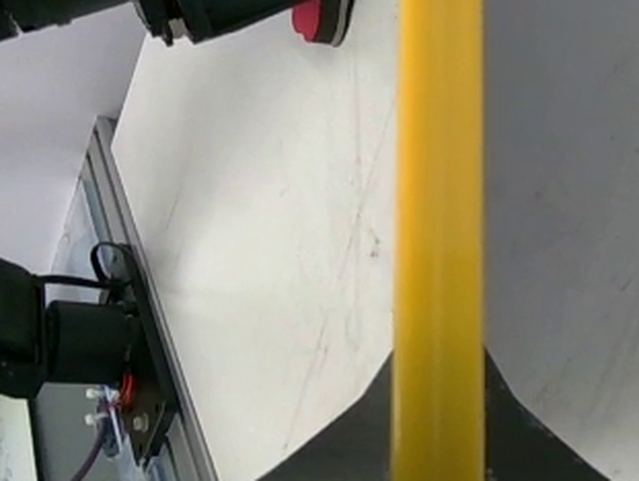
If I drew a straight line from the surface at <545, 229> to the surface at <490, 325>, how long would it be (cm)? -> 4.5 cm
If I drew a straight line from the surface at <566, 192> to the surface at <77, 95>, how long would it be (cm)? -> 67.1 cm
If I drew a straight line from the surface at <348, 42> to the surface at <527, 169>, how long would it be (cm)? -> 17.1 cm
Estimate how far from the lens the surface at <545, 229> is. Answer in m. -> 0.287 m
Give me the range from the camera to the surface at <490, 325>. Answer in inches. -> 12.1 in
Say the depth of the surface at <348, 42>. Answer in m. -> 0.437 m
